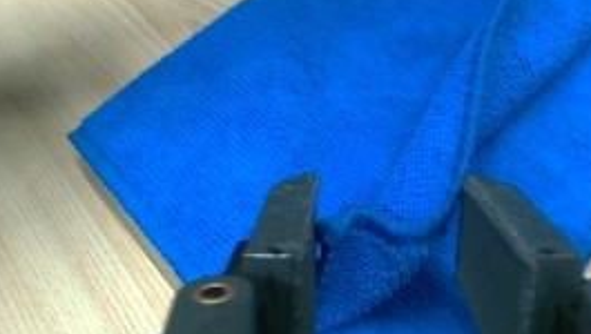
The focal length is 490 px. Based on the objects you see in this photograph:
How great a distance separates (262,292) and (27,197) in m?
0.140

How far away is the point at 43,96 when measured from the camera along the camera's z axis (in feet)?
0.680

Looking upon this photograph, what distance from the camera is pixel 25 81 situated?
215 mm

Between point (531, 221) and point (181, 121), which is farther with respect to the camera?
point (181, 121)

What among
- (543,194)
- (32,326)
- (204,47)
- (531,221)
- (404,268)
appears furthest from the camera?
(204,47)

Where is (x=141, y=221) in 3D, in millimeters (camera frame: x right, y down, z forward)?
(-45, 16, 149)

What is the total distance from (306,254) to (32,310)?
11.7 cm

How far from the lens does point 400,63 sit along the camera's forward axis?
163 millimetres

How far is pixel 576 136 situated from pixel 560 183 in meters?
0.022

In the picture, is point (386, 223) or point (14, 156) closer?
point (386, 223)

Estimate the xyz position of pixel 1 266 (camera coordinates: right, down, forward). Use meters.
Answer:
(-0.094, 0.032, 0.166)

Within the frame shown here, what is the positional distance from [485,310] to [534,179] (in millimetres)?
57

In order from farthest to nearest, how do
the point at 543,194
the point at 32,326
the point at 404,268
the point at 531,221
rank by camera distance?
the point at 32,326 → the point at 543,194 → the point at 404,268 → the point at 531,221

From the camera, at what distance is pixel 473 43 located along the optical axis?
0.473 ft

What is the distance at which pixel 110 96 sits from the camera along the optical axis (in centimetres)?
19.8

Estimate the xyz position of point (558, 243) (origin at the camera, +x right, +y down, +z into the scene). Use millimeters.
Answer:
(39, 11, 67)

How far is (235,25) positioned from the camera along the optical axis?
0.622 feet

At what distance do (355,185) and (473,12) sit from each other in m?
0.086

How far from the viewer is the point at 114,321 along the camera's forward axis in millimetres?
145

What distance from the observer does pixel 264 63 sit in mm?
174

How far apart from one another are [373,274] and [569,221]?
5.5 centimetres

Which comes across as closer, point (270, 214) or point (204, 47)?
point (270, 214)

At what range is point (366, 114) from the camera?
151 millimetres
